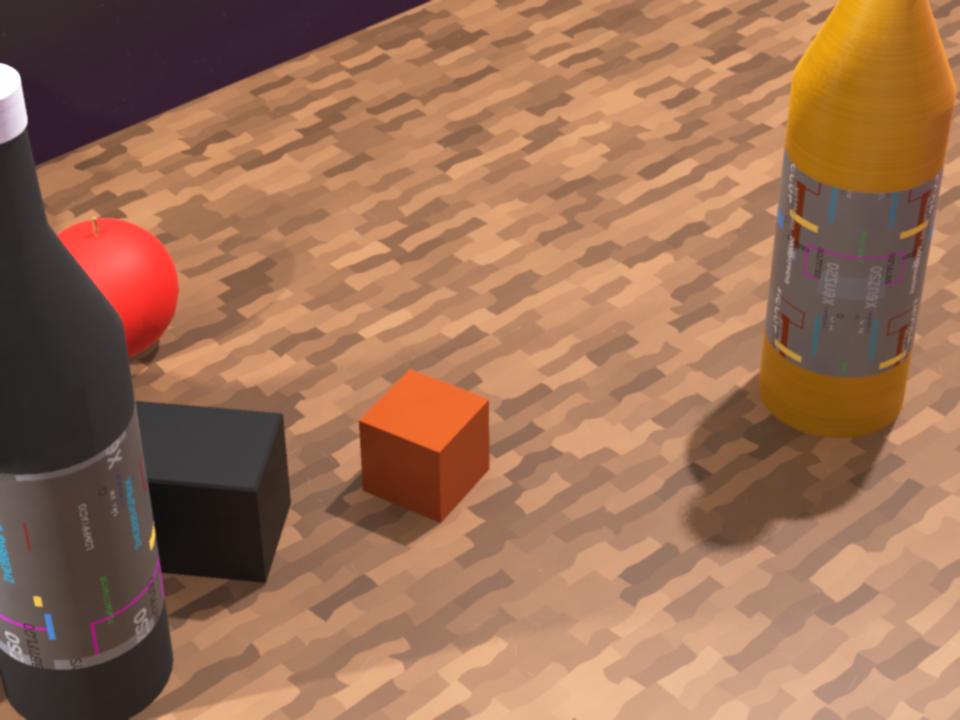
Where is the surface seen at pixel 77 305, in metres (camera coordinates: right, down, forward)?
(-0.152, -0.021, 0.726)

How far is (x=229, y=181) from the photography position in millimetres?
1177

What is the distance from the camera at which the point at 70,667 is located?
810mm

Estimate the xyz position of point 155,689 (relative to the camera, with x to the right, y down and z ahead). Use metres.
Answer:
(-0.143, 0.145, 0.848)

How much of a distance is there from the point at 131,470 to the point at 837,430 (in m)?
0.384

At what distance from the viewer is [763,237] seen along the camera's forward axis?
112.8 cm

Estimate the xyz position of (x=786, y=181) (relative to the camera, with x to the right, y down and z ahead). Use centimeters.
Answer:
(14.7, -8.6, 92.6)

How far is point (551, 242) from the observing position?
44.29 inches

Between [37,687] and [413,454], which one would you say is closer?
[37,687]

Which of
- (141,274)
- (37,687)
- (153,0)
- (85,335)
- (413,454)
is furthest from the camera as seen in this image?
(153,0)

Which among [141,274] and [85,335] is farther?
[141,274]

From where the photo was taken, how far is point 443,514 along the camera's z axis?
0.938 m

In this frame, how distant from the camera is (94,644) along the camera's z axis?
0.806m

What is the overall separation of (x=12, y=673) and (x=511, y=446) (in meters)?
0.283

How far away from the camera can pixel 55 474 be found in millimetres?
745

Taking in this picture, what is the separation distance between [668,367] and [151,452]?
11.56 inches

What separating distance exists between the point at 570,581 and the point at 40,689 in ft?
0.815

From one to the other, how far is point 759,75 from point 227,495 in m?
0.560

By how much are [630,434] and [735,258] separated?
0.171 metres

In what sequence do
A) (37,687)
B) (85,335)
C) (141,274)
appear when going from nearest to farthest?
(85,335)
(37,687)
(141,274)

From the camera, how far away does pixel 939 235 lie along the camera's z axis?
3.703 feet

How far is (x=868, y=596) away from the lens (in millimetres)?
898

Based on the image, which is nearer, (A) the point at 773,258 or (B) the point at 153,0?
(A) the point at 773,258
